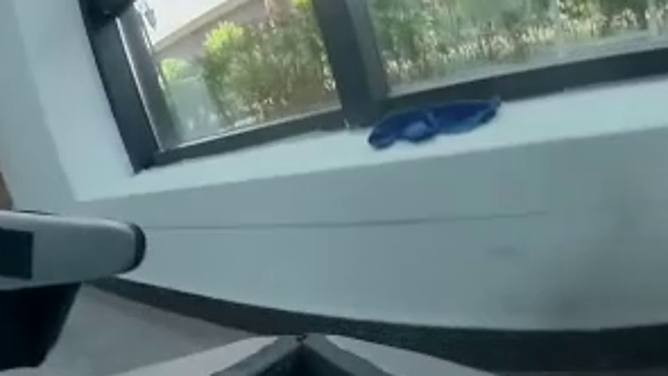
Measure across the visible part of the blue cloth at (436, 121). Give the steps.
Real size ≈ 21.4 cm
Edges: (369, 133), (496, 112)
Apparent size = sqrt((496 - 369)^2 + (133 - 112)^2) = 129 px
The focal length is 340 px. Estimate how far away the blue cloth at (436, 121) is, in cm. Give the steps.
Distance = focal length * real size / apparent size = 340 * 21.4 / 129 = 56.4 cm
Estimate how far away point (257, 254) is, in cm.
66.1
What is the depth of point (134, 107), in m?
1.236
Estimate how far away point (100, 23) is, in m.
1.131
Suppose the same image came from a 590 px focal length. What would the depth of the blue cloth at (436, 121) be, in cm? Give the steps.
Distance = focal length * real size / apparent size = 590 * 21.4 / 129 = 97.9 cm
